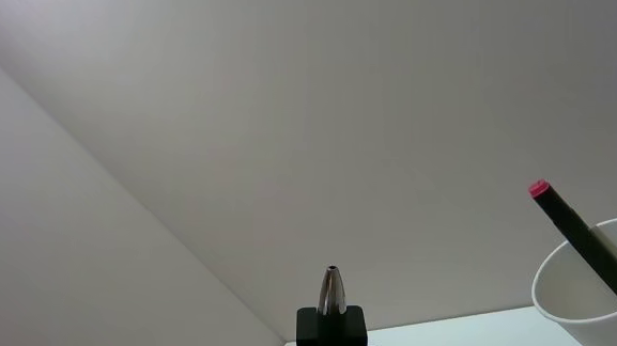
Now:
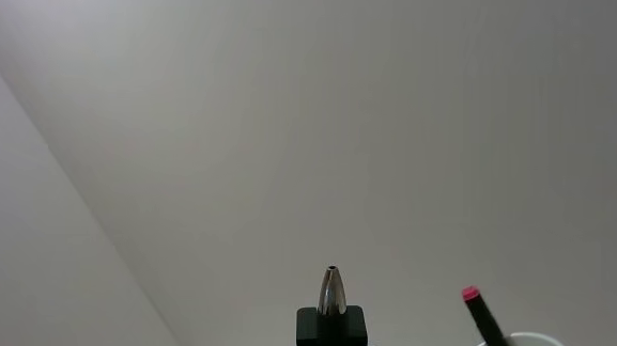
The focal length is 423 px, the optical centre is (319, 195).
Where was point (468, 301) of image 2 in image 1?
[538, 197]
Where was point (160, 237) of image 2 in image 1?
[217, 219]
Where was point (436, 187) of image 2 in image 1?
[477, 85]
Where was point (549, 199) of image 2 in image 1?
[612, 59]
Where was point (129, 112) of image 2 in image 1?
[154, 101]
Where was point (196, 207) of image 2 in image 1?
[240, 179]
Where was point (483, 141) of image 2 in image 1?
[519, 14]
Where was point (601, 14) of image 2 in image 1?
out of view
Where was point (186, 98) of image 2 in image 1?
[201, 70]
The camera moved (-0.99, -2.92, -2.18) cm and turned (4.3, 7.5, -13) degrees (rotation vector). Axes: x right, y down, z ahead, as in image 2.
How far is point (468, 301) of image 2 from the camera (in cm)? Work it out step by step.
Same point in image 1: (538, 197)
Lens distortion: small
Without the rotation = (538, 197) rotated by (-4.3, -7.5, 13) degrees = (464, 268)
Parallax in y = 268 - 301 = -33 px
Pixels from centre = 268 - 195 = 73 px
Depth = (focal length · move down - pixels from centre · move ahead) / parallax = (423 · (-2.92) - 73 · (-2.18)) / (-33) = (-1235.16 - (-159.14)) / (-33) = -1076.02 / (-33) = 32.6 cm
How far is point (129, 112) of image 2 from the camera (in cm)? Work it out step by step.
Same point in image 1: (154, 101)
Lens distortion: small
Without the rotation = (154, 101) rotated by (-4.3, -7.5, 13) degrees = (114, 87)
Parallax in y = 87 - 112 = -25 px
Pixels from centre = 87 - 195 = -108 px
Depth = (focal length · move down - pixels from centre · move ahead) / parallax = (423 · (-2.92) - (-108) · (-2.18)) / (-25) = (-1235.16 - 235.44) / (-25) = -1470.6 / (-25) = 58.8 cm
